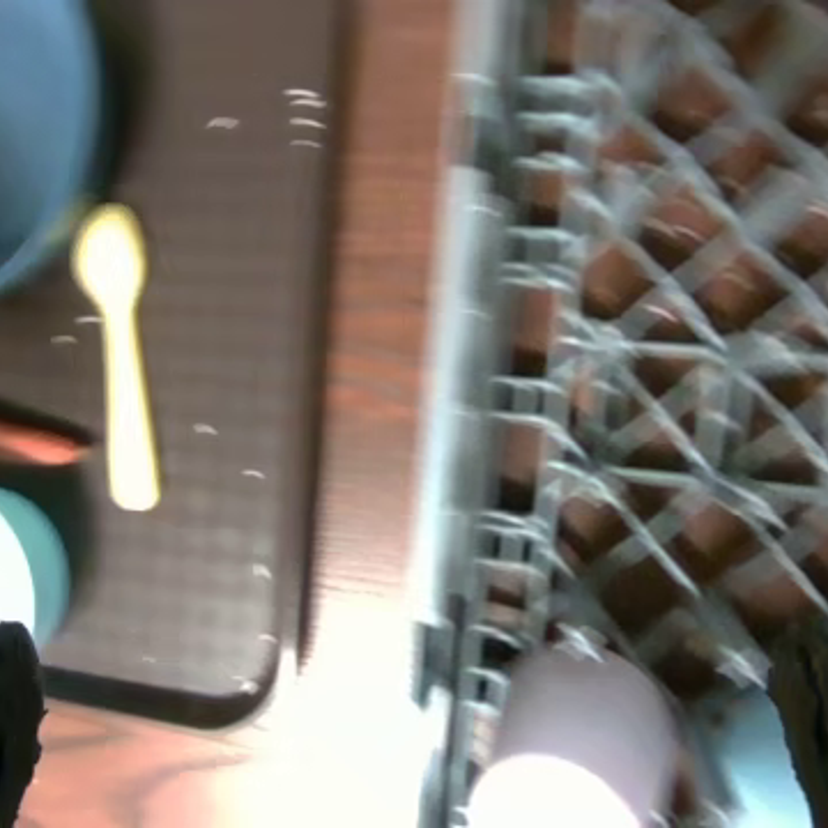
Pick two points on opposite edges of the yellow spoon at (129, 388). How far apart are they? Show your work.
Real span ≈ 16.0 cm
Endpoints: (99, 205), (149, 507)
Span in the image = √((149 - 99)² + (507 - 205)²) = 306 px
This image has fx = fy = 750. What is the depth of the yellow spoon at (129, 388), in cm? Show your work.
Depth = focal length · real span / span in the image = 750 · 16.0 / 306 = 39.2 cm
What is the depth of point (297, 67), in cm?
36.7
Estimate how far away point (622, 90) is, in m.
0.324
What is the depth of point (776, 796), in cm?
26.0
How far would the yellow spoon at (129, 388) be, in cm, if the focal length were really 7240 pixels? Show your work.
Depth = focal length · real span / span in the image = 7240 · 16.0 / 306 = 378.6 cm
